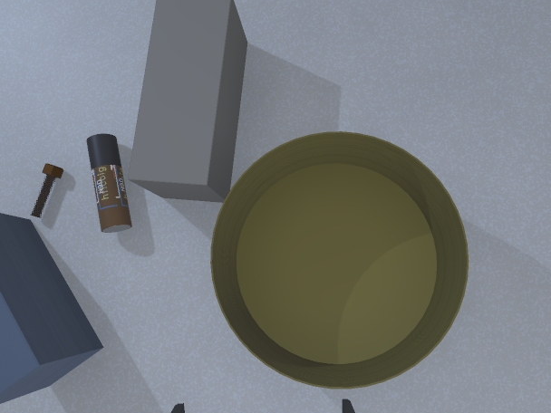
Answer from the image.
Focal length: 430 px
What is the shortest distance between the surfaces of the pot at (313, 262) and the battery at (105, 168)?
About 7.7 cm
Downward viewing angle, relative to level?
About 78°
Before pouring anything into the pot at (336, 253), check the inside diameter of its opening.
About 14.2 cm
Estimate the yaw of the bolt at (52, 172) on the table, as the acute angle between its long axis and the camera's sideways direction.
About 73°
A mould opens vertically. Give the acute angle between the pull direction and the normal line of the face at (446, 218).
About 89°
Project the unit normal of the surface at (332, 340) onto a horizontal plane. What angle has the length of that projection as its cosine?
About 90°
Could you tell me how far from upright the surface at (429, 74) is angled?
About 90°
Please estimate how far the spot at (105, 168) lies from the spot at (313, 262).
About 16.2 cm
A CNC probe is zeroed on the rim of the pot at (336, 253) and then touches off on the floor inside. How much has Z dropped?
About 5.8 cm
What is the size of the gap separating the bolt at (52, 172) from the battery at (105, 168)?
About 2.5 cm
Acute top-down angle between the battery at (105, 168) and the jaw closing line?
About 78°
